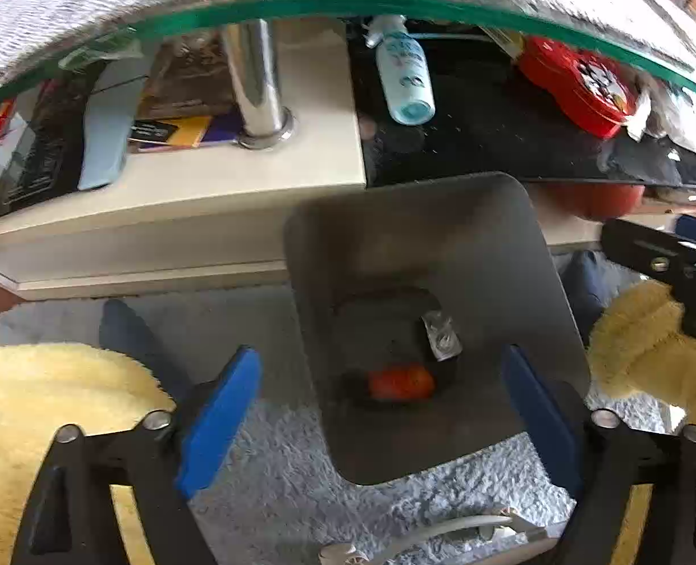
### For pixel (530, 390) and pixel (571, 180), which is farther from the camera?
Pixel (571, 180).

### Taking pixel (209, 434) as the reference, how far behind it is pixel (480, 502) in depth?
~295 mm.

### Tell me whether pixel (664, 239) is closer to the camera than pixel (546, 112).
Yes.

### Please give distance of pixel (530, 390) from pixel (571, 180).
~286 mm.

